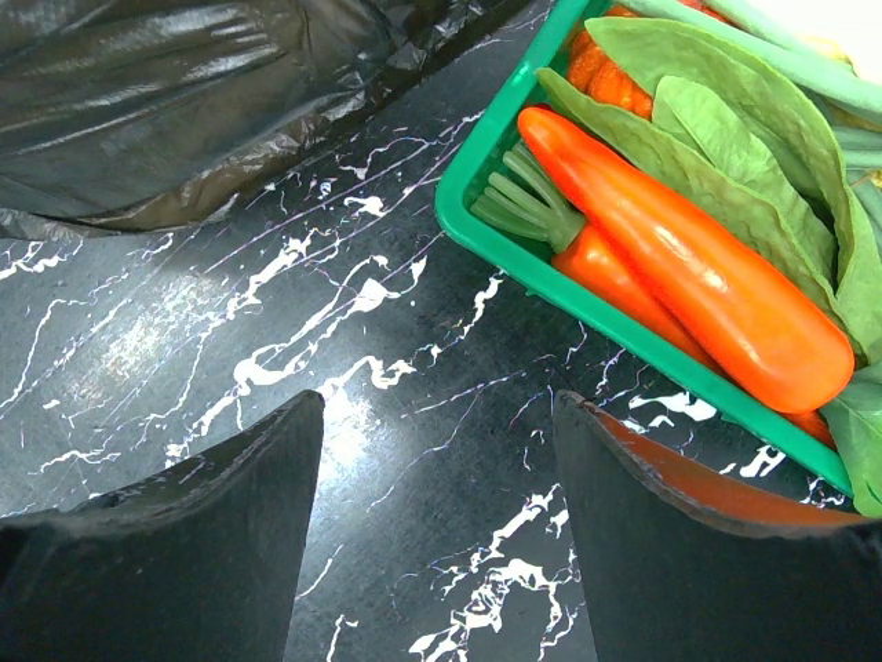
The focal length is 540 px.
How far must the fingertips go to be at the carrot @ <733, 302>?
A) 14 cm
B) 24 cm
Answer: A
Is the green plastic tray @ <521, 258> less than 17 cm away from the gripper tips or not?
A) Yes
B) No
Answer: A
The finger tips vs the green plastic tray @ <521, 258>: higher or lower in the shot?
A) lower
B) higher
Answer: A
